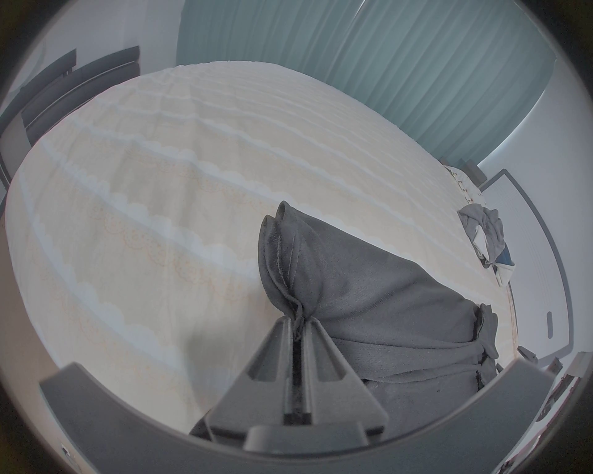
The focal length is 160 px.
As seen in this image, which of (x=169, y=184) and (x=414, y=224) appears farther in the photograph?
(x=414, y=224)

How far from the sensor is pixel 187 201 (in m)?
0.119

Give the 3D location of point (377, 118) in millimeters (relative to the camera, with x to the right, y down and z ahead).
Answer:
(436, -624, 671)

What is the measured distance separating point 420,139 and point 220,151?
1729 mm

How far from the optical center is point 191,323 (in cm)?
8.2

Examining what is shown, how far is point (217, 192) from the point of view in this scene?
133 millimetres

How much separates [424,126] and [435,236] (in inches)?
58.32

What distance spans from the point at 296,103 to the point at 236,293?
435 mm

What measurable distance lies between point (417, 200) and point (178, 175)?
409 millimetres

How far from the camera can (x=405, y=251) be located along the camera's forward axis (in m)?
0.190

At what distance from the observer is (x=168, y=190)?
11.6cm

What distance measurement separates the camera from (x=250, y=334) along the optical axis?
92 mm

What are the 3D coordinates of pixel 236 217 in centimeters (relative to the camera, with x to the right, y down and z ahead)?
(-4.9, -1.6, 12.9)

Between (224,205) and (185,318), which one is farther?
(224,205)

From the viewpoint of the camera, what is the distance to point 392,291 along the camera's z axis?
0.150 m

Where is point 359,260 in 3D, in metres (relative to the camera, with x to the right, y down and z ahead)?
(0.063, 0.023, 0.153)

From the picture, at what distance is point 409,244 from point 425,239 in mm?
65

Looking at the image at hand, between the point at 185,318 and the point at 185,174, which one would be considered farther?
the point at 185,174

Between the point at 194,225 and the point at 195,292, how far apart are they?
5.1 cm

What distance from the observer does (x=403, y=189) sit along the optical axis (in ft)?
0.932

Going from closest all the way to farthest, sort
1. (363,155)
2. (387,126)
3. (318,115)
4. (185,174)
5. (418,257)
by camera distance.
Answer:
(185,174) → (418,257) → (363,155) → (318,115) → (387,126)

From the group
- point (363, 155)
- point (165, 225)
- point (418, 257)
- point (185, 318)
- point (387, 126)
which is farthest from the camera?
point (387, 126)

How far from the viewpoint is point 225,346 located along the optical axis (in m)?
0.083
